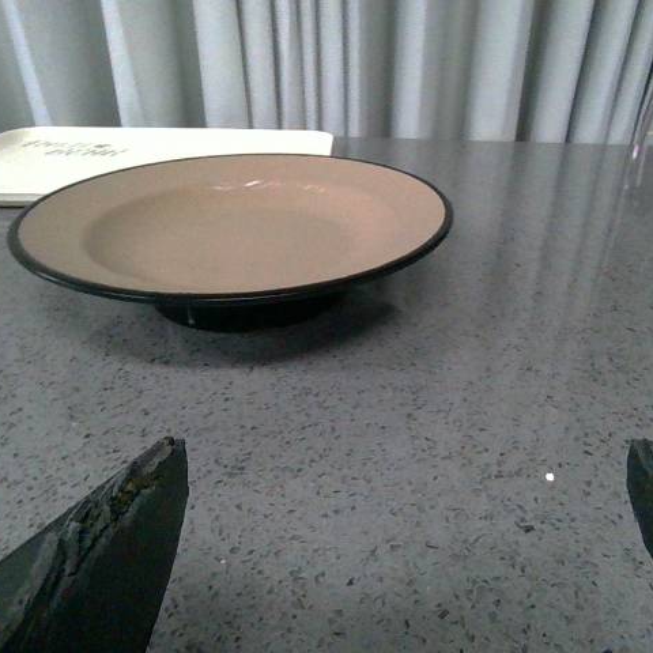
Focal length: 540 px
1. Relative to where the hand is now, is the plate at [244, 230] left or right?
left
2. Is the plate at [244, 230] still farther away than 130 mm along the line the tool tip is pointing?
Yes
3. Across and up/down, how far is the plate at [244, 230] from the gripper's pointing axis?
77 mm to the left, 46 mm down
